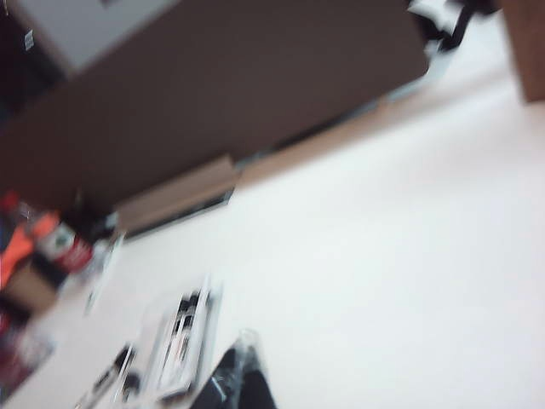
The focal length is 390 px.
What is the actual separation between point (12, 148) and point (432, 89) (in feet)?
3.08

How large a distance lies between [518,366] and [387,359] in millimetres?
95

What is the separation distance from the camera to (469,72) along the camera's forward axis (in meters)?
0.66

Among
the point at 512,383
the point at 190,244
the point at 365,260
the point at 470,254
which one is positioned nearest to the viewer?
the point at 512,383

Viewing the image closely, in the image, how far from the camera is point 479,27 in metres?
0.79

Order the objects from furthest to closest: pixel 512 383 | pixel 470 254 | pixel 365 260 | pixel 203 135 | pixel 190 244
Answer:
pixel 203 135 > pixel 190 244 > pixel 365 260 > pixel 470 254 > pixel 512 383

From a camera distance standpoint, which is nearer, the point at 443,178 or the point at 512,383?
the point at 512,383

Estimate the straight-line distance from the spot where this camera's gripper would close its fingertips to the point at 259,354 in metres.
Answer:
0.33

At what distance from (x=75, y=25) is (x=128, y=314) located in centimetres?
145.9

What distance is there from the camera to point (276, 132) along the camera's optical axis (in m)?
0.78

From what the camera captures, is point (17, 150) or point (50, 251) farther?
point (17, 150)

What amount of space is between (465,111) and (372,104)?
0.23 m

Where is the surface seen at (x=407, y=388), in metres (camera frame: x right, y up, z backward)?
(0.099, -0.140, -0.296)

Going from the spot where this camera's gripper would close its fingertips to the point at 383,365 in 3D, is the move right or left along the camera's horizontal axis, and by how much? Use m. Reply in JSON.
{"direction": "right", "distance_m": 0.096}

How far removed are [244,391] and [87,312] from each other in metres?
0.74

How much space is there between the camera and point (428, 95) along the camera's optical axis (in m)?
0.67

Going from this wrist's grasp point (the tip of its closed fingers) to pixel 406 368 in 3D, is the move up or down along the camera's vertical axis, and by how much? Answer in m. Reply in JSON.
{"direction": "down", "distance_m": 0.094}

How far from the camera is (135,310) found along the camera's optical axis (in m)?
0.62

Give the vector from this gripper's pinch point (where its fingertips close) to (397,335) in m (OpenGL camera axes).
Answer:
(0.113, -0.077, -0.241)

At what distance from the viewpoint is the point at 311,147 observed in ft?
2.53

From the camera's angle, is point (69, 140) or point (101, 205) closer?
point (69, 140)

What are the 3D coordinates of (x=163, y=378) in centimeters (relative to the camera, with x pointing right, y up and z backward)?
(-12.5, -19.2, -42.7)

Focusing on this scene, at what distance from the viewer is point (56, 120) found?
852mm

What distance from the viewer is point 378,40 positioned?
0.64 m

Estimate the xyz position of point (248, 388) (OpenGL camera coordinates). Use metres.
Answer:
(-0.006, -0.039, -0.083)

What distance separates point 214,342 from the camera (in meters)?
0.45

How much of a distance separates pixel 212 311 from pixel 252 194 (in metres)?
0.29
